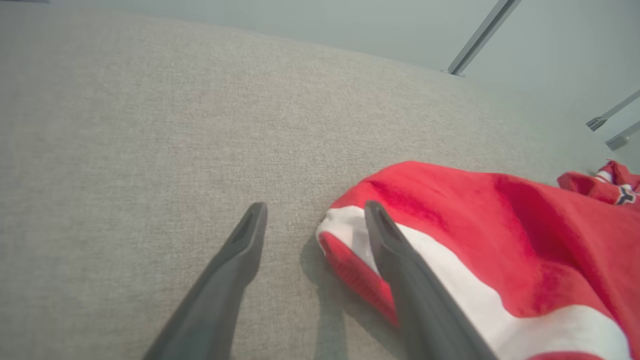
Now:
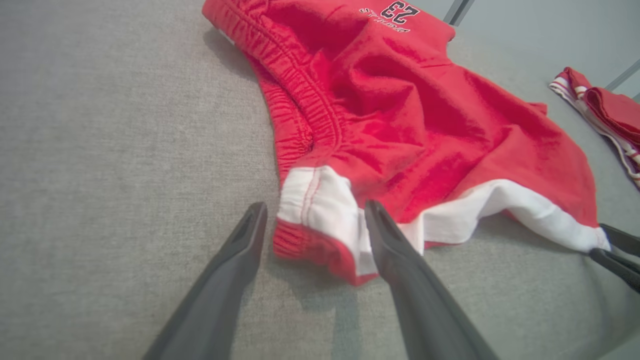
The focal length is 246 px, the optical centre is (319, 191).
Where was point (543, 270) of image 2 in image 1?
out of view
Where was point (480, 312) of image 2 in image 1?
out of view
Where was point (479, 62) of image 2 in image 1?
[532, 164]
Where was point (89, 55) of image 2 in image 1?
[105, 294]
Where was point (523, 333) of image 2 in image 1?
out of view
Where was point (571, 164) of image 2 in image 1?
out of view
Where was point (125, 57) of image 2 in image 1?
[158, 287]
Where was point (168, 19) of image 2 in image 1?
[202, 182]
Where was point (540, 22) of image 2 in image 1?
[551, 57]
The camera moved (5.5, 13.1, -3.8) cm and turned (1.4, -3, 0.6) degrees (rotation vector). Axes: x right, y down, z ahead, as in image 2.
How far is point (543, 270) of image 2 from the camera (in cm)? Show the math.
Match in image 1: out of view, so can't triangulate
Depth by eye: about 15.9 cm
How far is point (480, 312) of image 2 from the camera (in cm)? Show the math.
Match in image 1: out of view, so can't triangulate
Depth by eye: about 13.4 cm
